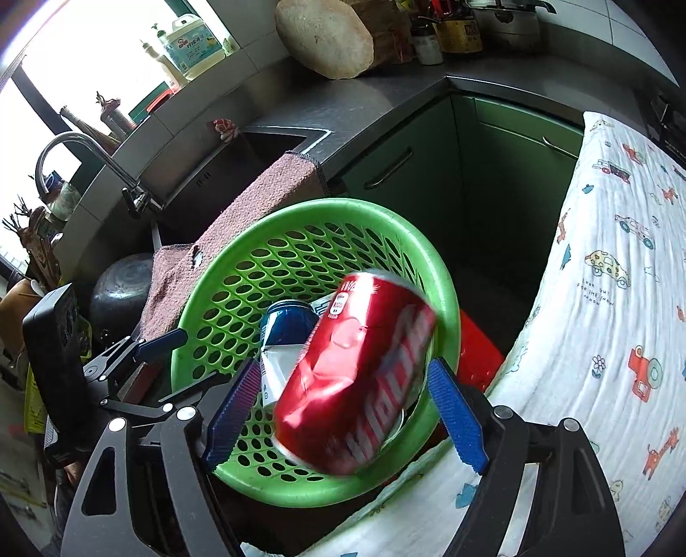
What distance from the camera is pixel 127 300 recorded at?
398 mm

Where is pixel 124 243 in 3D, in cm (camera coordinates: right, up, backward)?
(-60.9, 13.5, -54.3)

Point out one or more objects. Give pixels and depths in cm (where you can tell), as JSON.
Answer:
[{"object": "faucet", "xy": [112, 163]}, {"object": "dented red can", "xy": [355, 377], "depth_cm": 11.7}, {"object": "blue-and-white can", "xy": [282, 321], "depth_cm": 24.9}, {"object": "green perforated basket", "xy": [343, 205], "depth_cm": 23.3}]

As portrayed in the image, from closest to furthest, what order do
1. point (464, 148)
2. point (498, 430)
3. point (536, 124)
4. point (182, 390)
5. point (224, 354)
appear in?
point (498, 430) < point (182, 390) < point (224, 354) < point (536, 124) < point (464, 148)

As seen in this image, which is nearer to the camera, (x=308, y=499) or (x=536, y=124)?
(x=308, y=499)

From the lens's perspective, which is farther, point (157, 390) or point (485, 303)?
point (485, 303)

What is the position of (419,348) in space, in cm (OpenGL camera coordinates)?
(4.2, -3.0, -13.6)

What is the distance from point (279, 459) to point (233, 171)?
0.686 metres

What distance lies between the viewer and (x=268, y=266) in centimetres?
30.5

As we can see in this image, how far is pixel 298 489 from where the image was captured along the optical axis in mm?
135

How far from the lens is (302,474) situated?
17.5cm

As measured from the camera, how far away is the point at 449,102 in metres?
0.420

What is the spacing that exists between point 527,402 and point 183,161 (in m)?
0.851

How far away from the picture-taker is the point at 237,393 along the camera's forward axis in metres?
0.088

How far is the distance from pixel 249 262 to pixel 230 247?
30 millimetres

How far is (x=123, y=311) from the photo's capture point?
39.0 cm

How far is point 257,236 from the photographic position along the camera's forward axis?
274mm

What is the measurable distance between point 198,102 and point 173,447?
2.710 ft
